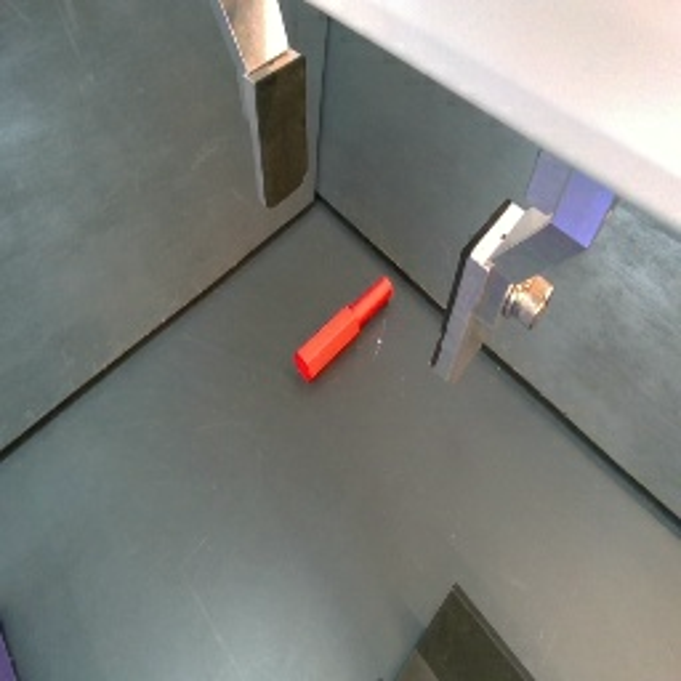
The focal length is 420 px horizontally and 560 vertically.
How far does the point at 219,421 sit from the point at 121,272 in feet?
0.408

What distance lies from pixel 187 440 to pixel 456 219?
0.262m

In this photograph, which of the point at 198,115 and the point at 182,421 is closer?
the point at 182,421

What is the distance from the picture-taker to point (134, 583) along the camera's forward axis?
0.269 metres

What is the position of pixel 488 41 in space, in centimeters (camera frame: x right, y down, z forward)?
(2.6, -3.7, 6.8)

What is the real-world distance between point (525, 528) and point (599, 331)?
12.4cm

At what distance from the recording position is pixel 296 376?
0.344 m

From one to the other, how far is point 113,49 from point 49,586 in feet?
0.986

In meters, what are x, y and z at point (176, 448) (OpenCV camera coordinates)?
(-0.117, 0.059, 0.313)

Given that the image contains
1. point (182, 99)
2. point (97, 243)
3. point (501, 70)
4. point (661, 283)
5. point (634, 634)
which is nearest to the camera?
point (501, 70)

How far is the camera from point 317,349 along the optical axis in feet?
1.088

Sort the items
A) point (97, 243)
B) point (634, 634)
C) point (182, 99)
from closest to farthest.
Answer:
point (634, 634), point (97, 243), point (182, 99)

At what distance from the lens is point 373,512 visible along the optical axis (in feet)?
0.958

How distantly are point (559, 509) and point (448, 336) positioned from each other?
22.7 centimetres

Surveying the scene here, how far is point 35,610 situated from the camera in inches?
10.28

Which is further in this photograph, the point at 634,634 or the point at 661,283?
the point at 661,283

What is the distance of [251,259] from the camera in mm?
405

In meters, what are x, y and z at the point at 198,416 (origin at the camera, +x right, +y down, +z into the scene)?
(-0.105, 0.043, 0.326)

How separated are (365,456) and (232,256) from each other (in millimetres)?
188

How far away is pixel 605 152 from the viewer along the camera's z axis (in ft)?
0.201

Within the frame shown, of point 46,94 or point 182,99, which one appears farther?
point 182,99

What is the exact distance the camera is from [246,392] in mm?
336

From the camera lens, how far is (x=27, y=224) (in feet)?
1.002
